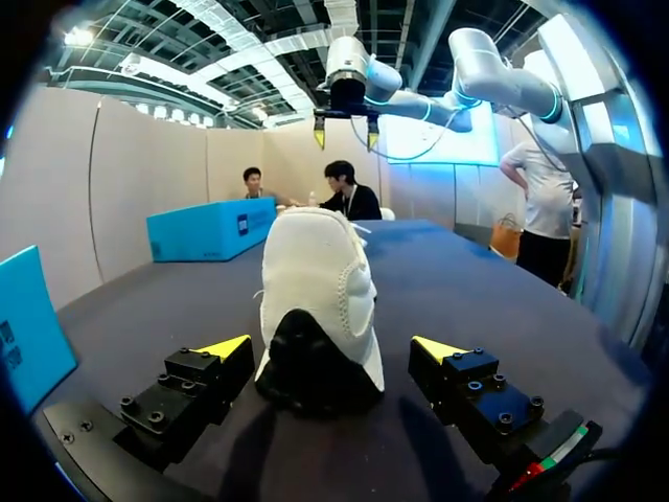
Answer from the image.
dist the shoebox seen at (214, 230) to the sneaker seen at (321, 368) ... 0.464 meters
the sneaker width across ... 0.061 meters
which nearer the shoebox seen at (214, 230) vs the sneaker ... the sneaker
